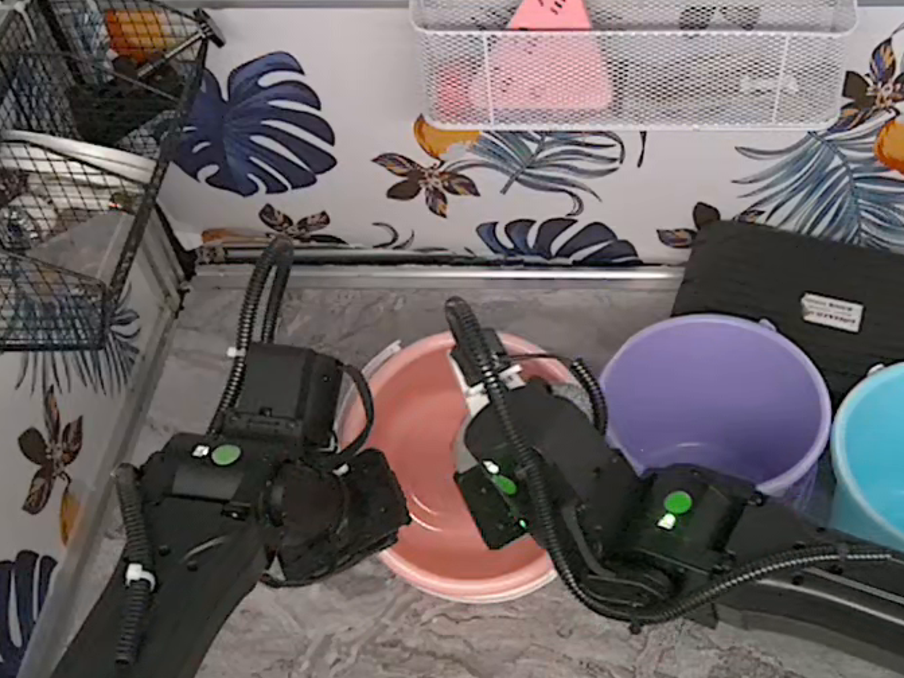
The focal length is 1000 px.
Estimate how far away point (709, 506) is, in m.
0.565
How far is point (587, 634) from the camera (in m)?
0.948
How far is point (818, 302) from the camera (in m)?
1.119
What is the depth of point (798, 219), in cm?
121.3
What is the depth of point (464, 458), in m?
0.581
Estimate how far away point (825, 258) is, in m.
1.207
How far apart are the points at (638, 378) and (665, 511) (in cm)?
37.9
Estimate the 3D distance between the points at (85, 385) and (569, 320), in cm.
54.1
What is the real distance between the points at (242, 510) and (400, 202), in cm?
73.3
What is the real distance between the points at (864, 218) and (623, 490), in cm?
73.6
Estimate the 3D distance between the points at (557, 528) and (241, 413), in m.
0.221
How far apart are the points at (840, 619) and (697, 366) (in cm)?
44.5
